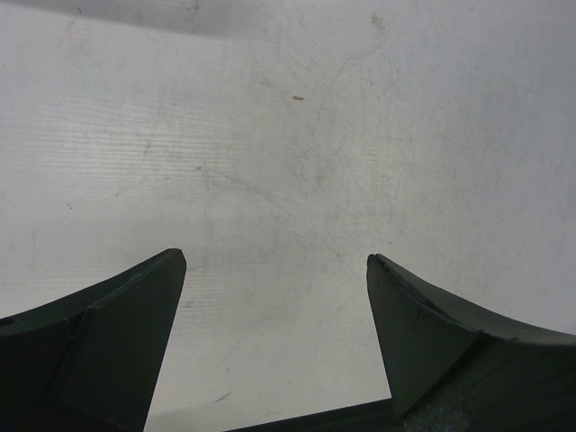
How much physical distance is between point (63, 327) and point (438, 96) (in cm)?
45.0

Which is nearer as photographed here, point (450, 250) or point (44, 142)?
point (44, 142)

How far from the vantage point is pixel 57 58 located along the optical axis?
0.932 feet

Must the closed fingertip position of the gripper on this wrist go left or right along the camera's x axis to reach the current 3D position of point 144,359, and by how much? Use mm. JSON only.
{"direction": "left", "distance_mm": 40}

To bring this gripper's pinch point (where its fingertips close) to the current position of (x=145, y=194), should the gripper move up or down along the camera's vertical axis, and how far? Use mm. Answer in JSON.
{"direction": "up", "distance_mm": 40}

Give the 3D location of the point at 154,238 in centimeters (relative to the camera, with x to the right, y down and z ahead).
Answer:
(-12.0, 1.7, 32.2)

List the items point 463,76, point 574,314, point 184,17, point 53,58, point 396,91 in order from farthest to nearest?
1. point 574,314
2. point 463,76
3. point 396,91
4. point 184,17
5. point 53,58

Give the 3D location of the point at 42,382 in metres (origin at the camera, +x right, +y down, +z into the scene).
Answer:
(-0.046, 0.030, 0.066)

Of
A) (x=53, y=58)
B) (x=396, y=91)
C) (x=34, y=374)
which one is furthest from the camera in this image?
(x=396, y=91)

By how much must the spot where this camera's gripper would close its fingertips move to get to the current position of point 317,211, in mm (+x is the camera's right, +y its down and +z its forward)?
(38, -26, 228)

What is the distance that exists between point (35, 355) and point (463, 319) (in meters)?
0.087

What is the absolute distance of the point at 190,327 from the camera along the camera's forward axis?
1.118 ft

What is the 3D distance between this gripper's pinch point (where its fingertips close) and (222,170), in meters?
0.208

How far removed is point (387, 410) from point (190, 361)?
25.6 cm

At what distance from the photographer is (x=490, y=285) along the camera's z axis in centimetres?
47.7

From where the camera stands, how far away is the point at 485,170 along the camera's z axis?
0.457 meters

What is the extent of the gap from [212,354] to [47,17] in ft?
1.068

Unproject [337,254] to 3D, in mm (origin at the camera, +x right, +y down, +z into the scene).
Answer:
(56, 38, 390)

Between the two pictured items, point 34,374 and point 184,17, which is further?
point 184,17

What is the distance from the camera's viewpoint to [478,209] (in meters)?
0.457

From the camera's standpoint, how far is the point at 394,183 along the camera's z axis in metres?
0.408

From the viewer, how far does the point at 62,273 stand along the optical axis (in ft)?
0.979

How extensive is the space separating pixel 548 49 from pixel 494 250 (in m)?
0.284

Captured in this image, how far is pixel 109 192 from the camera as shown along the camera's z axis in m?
0.306

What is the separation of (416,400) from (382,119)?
351mm

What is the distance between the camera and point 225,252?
0.347 m

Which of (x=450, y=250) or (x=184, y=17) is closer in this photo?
(x=184, y=17)
